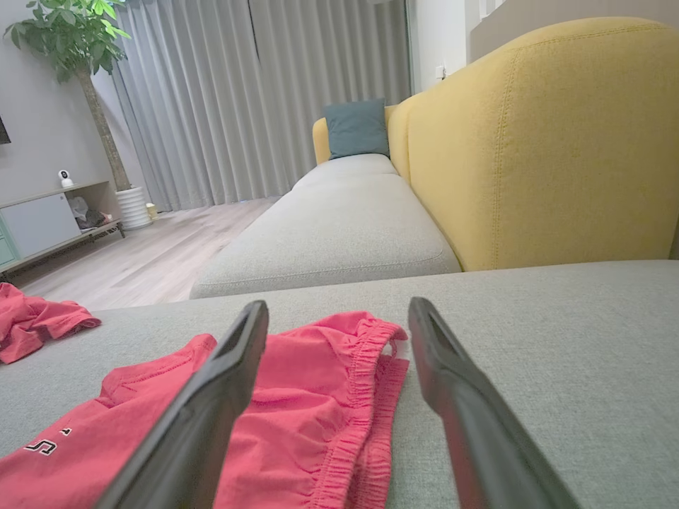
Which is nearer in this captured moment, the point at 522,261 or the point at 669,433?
the point at 669,433

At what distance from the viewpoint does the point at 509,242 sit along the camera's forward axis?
57.5 cm

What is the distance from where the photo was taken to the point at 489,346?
301 millimetres

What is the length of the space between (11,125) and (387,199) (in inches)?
117.53

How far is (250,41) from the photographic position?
11.412 ft

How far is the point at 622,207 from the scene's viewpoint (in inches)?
20.70

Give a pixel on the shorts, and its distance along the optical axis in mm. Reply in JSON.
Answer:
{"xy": [305, 403], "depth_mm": 225}

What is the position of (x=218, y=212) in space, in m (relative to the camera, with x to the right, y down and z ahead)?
(-1.220, -0.420, 3.532)

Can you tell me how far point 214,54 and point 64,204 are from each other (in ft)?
6.833

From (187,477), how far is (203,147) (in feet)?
13.801

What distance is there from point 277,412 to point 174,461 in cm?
15.8

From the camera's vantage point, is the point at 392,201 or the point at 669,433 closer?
the point at 669,433

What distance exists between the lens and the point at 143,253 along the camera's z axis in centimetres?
240.7

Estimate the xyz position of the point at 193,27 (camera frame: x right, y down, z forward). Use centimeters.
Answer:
(-141.3, -219.8, 347.2)

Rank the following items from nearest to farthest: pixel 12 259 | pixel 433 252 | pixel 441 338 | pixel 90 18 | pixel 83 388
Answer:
pixel 441 338
pixel 83 388
pixel 433 252
pixel 12 259
pixel 90 18

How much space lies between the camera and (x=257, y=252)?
0.764 metres

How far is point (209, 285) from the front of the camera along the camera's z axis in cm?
70.2

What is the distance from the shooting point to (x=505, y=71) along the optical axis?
0.529 m
